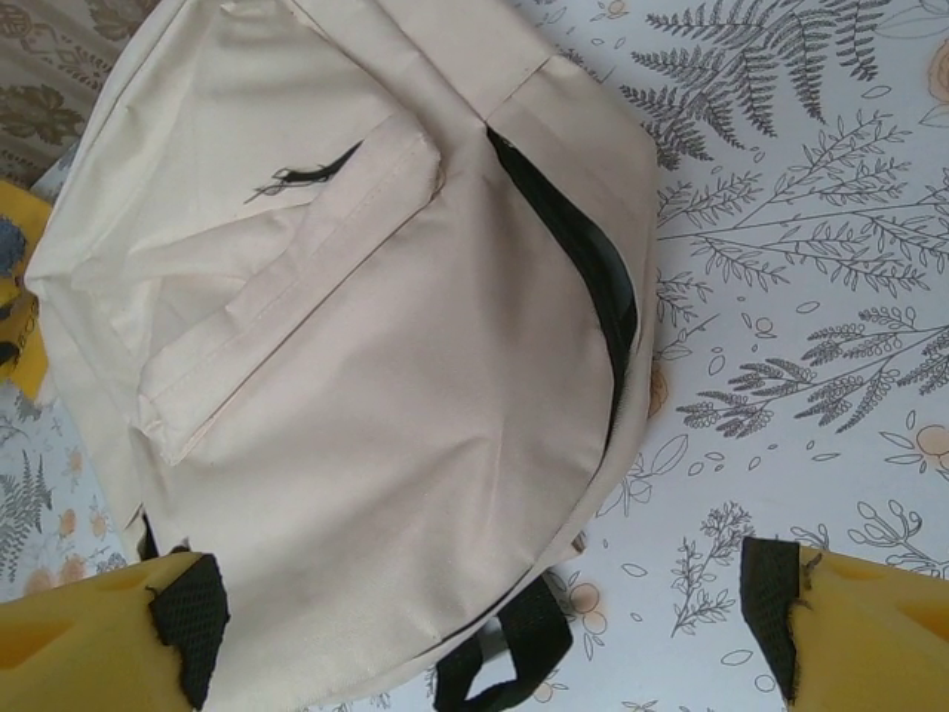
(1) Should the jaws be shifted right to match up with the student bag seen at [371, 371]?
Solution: no
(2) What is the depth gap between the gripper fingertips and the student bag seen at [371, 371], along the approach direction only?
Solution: I'd say 0.169 metres.
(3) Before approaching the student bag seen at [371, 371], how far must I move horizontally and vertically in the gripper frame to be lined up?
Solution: Move the gripper 0.049 metres left and 0.047 metres down.
